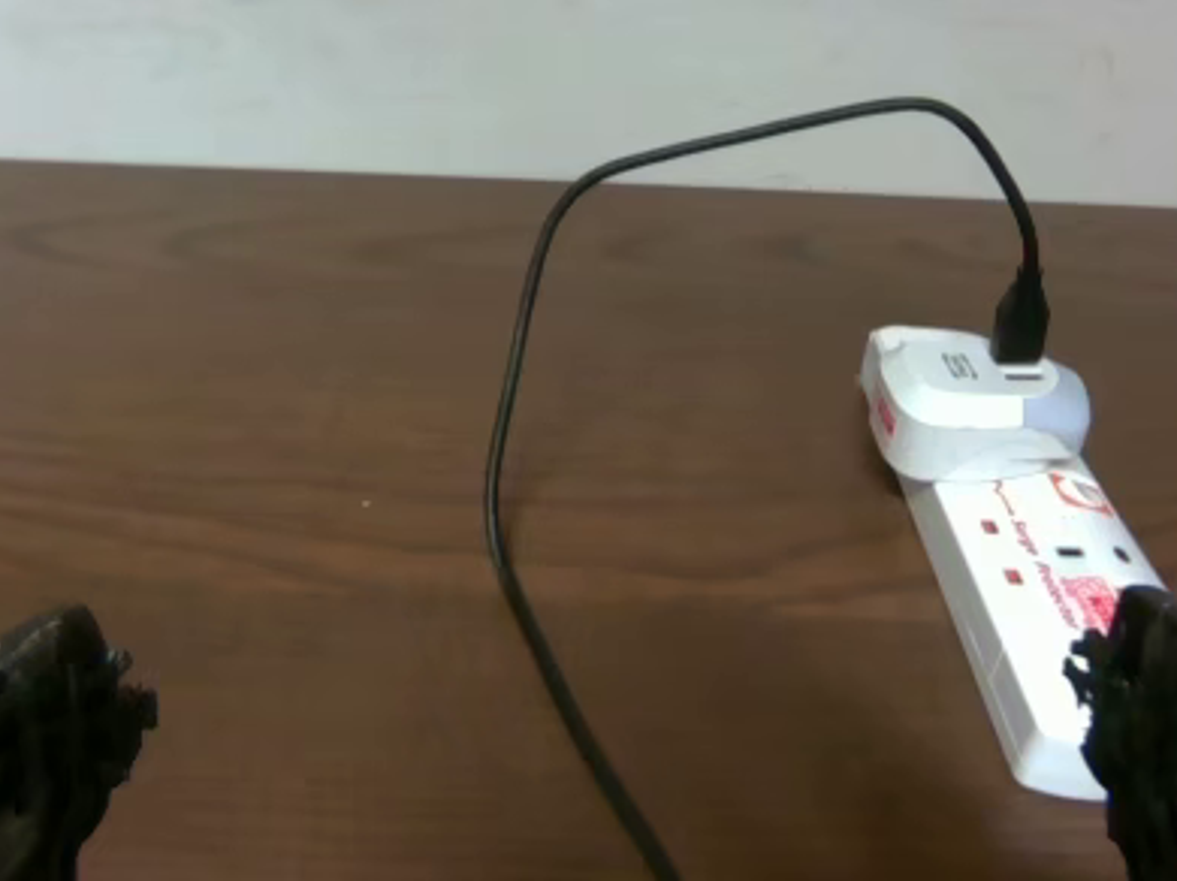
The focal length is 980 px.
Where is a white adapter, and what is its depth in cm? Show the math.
Position in the image: (979, 423)
Opposite edges: (939, 584), (1115, 512)
Span in pixels = √((1115 - 939)² + (584 - 512)²) = 190 px
True span ≈ 6.2 cm
Depth = focal length × true span / span in pixels = 980 × 6.2 / 190 = 32.0 cm
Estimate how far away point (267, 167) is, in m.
0.609
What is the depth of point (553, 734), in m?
0.276
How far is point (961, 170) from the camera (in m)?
0.610
